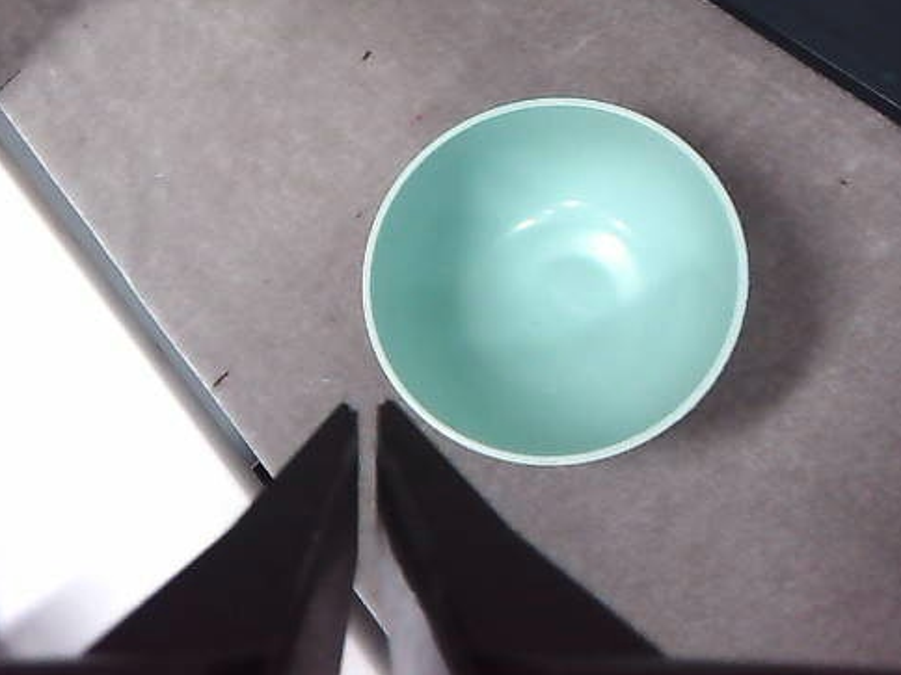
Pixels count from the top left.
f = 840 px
Would you say the teal bowl is wider than 0.2 meters?
A: No
B: Yes
Answer:
A
